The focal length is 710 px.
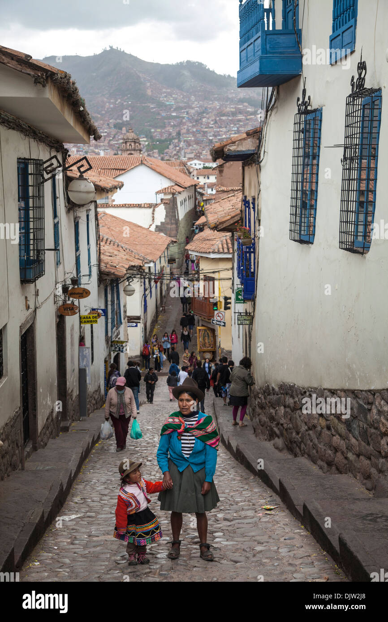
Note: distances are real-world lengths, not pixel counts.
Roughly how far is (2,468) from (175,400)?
1522cm

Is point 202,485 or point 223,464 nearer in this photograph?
point 202,485

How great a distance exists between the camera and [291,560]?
230 inches

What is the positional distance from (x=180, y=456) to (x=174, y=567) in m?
0.92

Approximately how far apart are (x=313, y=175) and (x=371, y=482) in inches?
162

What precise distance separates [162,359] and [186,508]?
2855 cm

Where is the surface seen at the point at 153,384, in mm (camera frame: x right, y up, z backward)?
(-1303, -2329, -22547)

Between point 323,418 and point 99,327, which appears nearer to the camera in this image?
point 323,418

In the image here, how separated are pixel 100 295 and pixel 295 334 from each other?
449 inches

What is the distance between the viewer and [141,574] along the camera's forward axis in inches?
225

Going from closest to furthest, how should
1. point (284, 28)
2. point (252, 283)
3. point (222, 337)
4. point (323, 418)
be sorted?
point (323, 418)
point (284, 28)
point (252, 283)
point (222, 337)

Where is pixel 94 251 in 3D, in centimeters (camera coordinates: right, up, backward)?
(-273, 164, -1945)

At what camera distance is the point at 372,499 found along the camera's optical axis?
644cm

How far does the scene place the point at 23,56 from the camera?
24.9 feet

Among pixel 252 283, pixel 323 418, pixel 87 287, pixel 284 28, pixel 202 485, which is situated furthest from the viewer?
pixel 87 287

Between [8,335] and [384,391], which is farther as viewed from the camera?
[8,335]

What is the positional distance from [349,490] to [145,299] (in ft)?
98.6

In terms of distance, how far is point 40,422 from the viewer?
11.0m

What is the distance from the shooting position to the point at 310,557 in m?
5.88

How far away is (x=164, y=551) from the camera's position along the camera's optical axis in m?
6.38

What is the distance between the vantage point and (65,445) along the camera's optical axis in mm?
11586

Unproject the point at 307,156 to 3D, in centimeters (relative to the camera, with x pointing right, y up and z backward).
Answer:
(146, 199, -912)

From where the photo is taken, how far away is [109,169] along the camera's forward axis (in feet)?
199
